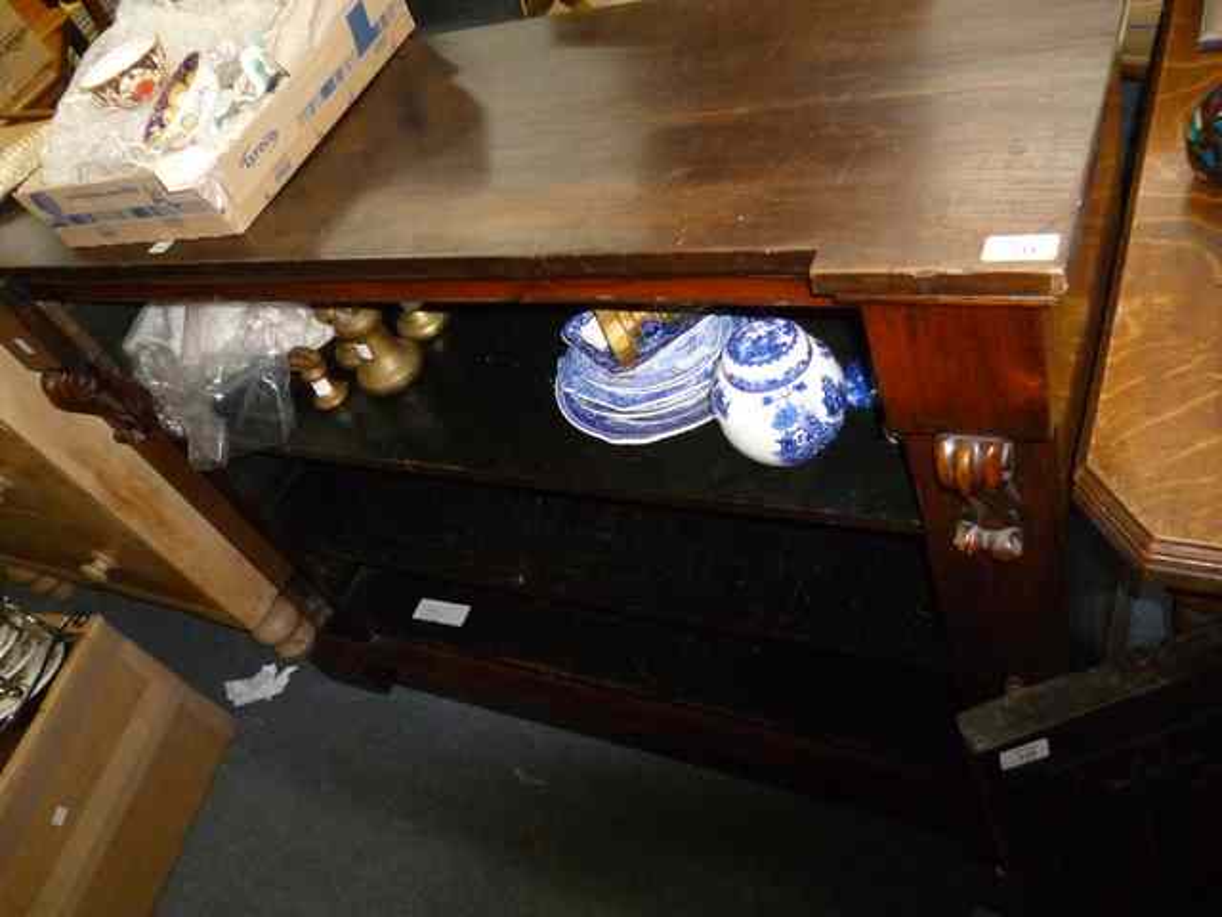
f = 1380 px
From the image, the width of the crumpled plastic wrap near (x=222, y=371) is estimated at 1.0 ft.
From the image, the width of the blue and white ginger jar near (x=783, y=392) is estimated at 0.5 ft.
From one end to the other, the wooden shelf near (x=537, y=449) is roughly 3.6 ft.
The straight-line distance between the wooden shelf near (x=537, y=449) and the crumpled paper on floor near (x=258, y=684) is 3.5 ft.
